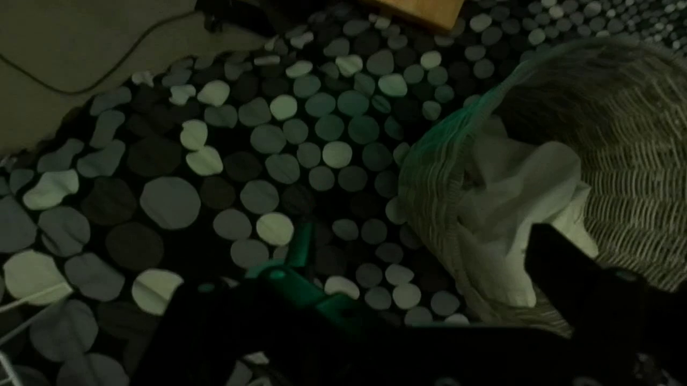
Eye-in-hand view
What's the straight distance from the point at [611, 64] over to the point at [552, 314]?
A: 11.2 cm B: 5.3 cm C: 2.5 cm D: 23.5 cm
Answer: D
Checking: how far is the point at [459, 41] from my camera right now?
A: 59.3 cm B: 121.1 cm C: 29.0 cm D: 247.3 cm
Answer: A
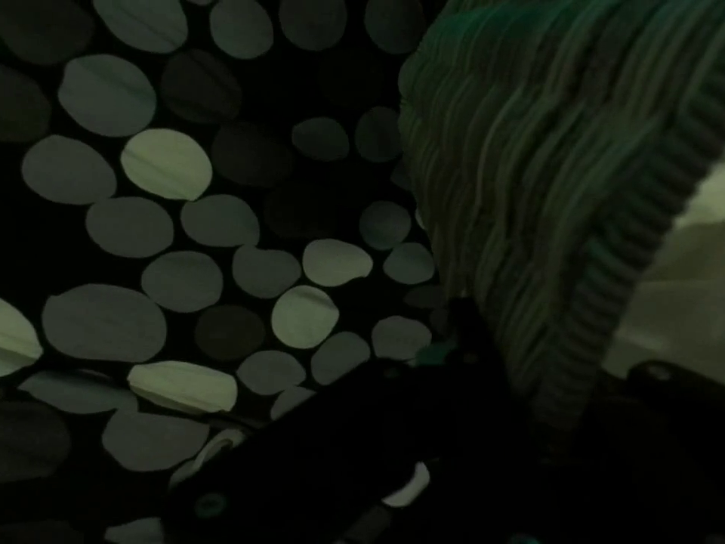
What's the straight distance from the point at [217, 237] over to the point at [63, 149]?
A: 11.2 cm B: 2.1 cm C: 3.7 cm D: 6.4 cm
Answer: A
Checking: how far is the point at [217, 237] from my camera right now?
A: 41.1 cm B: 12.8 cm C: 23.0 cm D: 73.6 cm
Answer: A
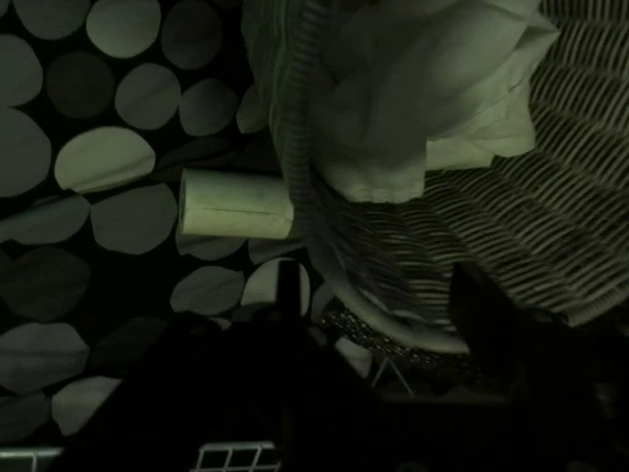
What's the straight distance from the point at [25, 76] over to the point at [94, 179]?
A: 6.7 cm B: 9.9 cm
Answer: B
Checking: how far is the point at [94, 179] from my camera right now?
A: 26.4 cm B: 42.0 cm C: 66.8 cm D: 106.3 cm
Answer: B
